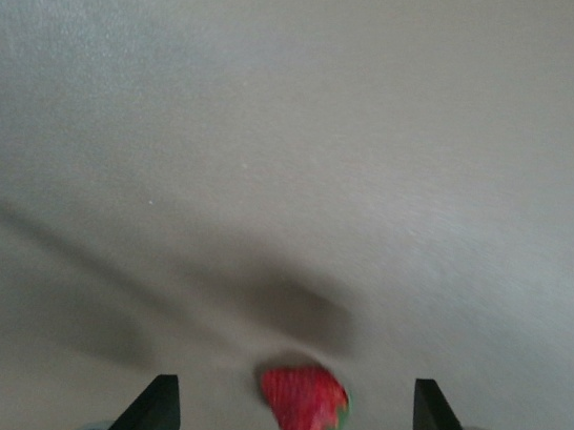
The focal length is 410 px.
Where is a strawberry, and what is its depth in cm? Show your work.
Location: (304, 405)
Edges: (275, 417), (340, 382)
Apparent span = sqrt((340 - 275)^2 + (417 - 382)^2) = 74 px
Physical span: about 3.2 cm
Depth = focal length * physical span / apparent span = 410 * 3.2 / 74 = 17.7 cm
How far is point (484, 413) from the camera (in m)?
0.20
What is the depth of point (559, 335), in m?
0.20
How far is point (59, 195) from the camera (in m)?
0.15
